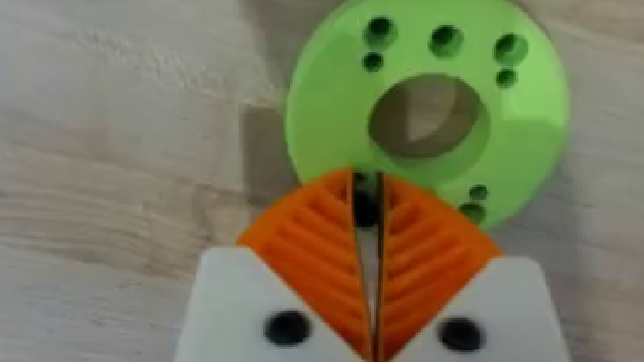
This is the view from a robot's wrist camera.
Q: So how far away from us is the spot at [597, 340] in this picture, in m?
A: Roughly 0.257m from the viewpoint.
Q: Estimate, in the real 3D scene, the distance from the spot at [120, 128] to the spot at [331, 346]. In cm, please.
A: 11.7cm
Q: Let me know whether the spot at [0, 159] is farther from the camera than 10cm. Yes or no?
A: yes
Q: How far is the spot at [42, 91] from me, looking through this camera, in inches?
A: About 8.1in.
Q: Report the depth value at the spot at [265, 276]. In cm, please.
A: Depth: 15.5cm.
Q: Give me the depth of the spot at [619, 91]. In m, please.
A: Roughly 0.202m from the viewpoint.
